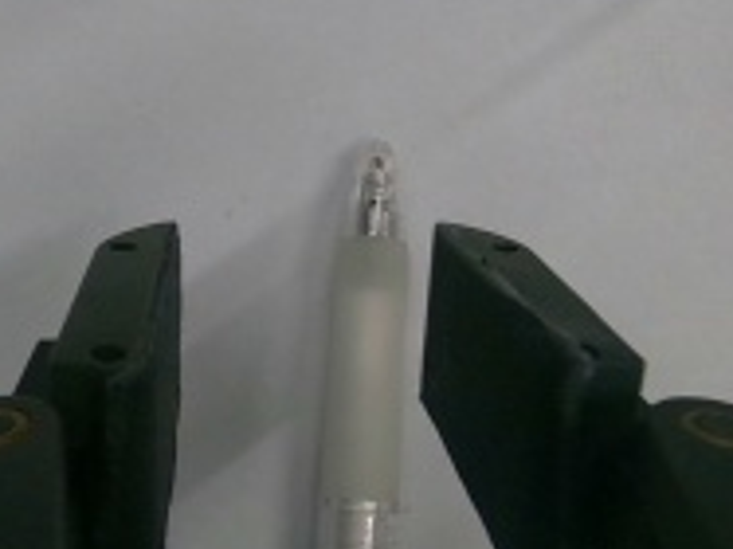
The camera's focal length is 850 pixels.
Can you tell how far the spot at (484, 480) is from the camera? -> 0.10 meters
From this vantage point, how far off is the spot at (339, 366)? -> 0.13 meters
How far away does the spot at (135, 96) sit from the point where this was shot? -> 0.13 meters
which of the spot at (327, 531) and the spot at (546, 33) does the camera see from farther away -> The spot at (546, 33)
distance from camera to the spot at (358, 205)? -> 0.14 meters
